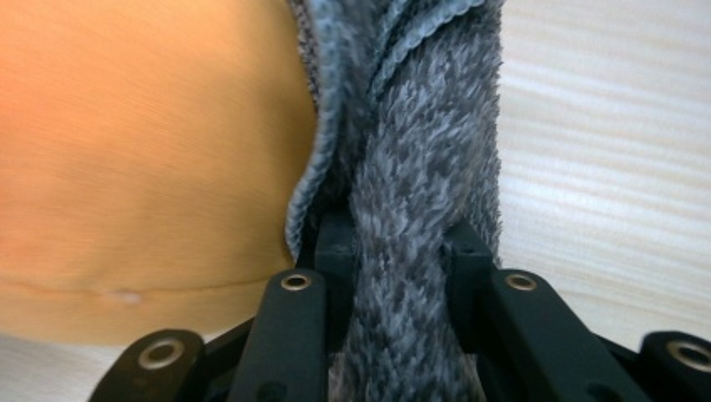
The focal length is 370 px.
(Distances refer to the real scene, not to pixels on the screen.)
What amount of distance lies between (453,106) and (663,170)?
0.483 ft

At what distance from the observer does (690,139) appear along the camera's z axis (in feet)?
0.573

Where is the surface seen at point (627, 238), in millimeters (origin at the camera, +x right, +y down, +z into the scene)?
(116, 16, 154)

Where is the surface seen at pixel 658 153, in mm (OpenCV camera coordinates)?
(144, -22, 171)

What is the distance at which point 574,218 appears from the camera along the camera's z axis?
6.19 inches

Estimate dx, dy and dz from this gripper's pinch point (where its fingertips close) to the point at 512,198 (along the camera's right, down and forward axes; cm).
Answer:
(6.1, -0.8, 4.8)

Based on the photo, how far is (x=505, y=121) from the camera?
0.580 feet

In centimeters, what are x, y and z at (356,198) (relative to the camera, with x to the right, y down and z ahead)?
(0.0, -0.1, 8.5)

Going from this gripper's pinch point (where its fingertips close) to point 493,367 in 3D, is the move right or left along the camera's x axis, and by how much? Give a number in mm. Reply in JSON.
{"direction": "right", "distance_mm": 17}

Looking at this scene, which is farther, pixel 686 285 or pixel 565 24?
pixel 565 24

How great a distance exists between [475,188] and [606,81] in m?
0.137

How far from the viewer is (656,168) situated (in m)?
0.168

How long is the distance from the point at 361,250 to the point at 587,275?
11.7 centimetres

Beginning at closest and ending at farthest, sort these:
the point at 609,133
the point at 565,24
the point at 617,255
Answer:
the point at 617,255 < the point at 609,133 < the point at 565,24

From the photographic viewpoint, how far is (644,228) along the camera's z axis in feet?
0.512

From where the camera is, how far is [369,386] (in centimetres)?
7.0

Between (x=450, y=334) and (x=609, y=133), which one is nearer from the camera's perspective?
(x=450, y=334)

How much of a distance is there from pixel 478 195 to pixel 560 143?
0.302 ft

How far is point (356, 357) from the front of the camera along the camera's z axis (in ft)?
0.240

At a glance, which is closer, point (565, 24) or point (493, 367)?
point (493, 367)

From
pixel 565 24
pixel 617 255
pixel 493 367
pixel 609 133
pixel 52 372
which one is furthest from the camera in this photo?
pixel 565 24

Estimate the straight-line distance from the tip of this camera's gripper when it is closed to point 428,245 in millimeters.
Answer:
36

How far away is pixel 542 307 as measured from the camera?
0.207 ft

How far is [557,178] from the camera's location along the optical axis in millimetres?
165

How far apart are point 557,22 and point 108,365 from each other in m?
0.263

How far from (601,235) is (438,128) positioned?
4.60 inches

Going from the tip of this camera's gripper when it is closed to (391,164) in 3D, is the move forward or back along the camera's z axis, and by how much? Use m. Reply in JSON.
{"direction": "back", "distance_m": 0.031}
